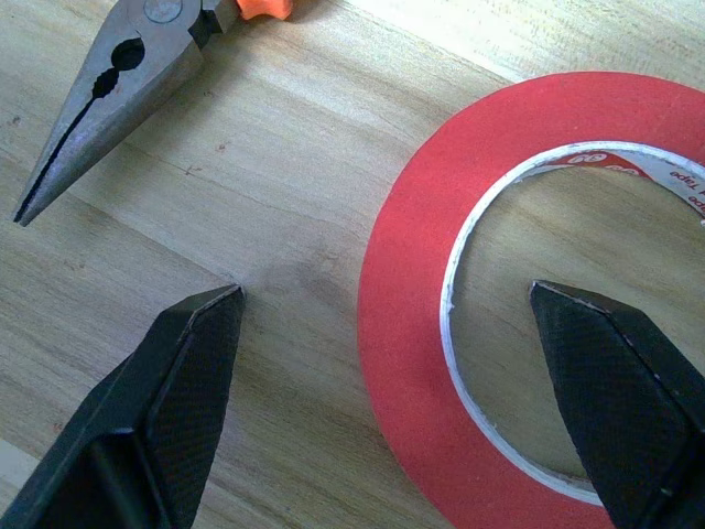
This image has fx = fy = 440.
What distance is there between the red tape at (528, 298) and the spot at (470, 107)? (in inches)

1.8

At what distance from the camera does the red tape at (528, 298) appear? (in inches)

4.0

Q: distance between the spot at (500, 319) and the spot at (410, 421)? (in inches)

1.3

